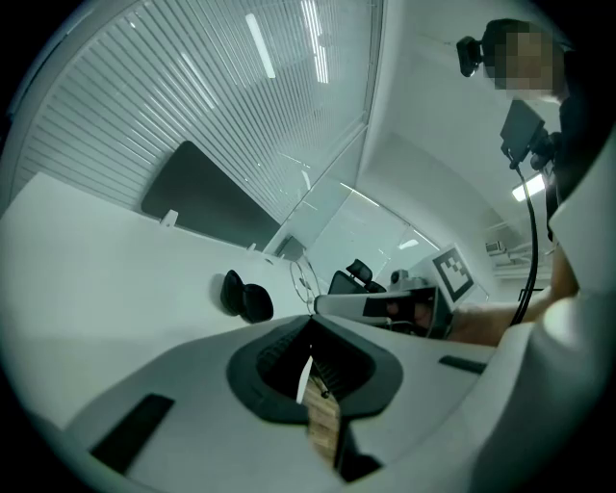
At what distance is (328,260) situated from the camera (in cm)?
213.0

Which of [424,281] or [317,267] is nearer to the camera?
[424,281]

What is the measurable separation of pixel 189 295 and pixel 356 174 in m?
2.244

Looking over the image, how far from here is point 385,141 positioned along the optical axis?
2.071 metres

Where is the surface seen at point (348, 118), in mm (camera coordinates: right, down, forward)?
(293, -945, 848)

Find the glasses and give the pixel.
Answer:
(305, 278)

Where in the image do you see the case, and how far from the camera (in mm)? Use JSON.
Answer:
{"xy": [246, 297], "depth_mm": 334}

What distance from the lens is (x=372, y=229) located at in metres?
2.131

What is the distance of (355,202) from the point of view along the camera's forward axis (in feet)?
7.323

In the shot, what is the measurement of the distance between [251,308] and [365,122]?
1.645 m

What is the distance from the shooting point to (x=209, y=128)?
29.6 centimetres

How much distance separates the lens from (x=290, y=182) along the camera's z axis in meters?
0.795

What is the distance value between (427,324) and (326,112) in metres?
0.982

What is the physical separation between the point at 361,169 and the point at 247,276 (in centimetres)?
203.0

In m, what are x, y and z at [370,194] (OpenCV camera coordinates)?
(0.964, -0.838, 2.127)

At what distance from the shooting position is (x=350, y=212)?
2.216 meters

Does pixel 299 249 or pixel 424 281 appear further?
pixel 299 249

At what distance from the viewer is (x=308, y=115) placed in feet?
1.831

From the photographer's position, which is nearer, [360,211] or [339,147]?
[339,147]
